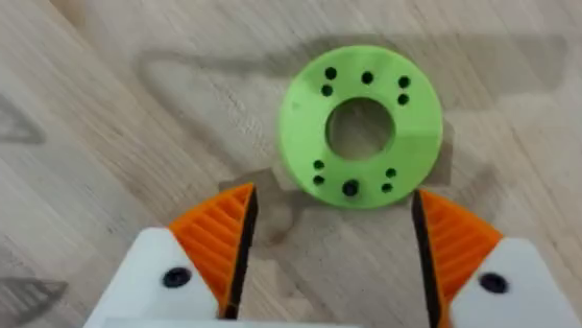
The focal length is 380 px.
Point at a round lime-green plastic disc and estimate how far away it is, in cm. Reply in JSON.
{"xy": [324, 172], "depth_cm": 21.0}
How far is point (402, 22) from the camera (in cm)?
21.0
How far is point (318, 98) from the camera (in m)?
0.202
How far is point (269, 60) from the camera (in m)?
0.215
